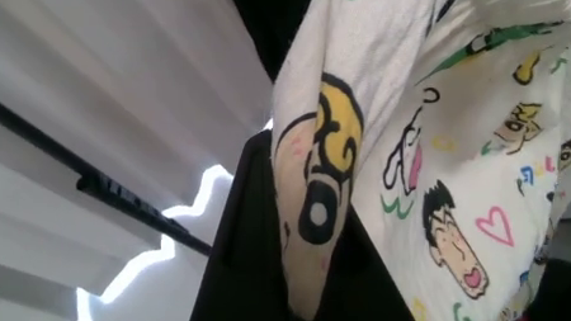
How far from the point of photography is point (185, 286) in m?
1.236

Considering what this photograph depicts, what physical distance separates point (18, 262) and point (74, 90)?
19.59 inches

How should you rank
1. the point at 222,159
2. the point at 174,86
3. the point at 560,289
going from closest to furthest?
the point at 560,289 < the point at 174,86 < the point at 222,159

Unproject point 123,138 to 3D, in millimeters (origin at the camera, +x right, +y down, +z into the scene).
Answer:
(-448, -60, 1100)

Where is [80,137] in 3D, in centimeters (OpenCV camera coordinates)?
(-53.2, -6.0, 101.8)

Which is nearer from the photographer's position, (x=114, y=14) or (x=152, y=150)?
(x=114, y=14)

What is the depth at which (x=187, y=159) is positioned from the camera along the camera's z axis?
1287 mm

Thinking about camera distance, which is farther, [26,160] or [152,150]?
[152,150]

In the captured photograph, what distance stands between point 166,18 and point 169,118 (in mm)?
284

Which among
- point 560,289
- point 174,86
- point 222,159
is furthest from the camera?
point 222,159

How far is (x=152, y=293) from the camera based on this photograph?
124.7 centimetres

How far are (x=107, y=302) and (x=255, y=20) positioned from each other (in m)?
1.056

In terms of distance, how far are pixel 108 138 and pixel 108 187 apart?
515mm

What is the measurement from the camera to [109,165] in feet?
3.655

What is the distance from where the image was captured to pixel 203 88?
116.8cm

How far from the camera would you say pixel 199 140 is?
1.253 m

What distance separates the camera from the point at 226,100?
4.109ft

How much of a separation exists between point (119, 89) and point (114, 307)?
0.701 metres

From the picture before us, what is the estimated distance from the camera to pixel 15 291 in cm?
108.4

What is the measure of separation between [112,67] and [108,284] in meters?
0.725

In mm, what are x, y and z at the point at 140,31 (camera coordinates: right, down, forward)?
(-348, -311, 951)

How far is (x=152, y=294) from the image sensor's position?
1.245 m
